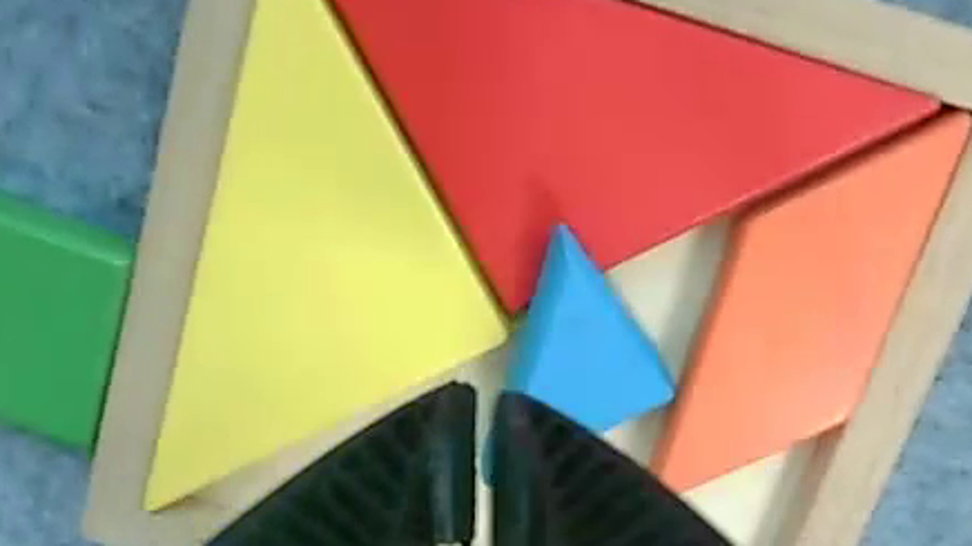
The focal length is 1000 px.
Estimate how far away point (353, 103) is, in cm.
14.2
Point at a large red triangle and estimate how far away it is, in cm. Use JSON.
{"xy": [585, 103], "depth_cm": 14.0}
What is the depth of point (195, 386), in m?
0.15
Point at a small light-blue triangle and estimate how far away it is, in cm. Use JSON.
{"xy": [585, 337], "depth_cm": 14.4}
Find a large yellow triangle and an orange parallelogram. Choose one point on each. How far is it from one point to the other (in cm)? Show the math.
Large yellow triangle: at (304, 248), depth ≈ 14.8 cm
Orange parallelogram: at (819, 295), depth ≈ 14.4 cm
Offset across the image ≈ 7.5 cm
Depth offset = 14.8 − 14.4 = 0.4 cm
Distance = √(offset across the image² + depth offset²) = √(7.5² + 0.4²) = 7.5 cm
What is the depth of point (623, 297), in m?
0.15
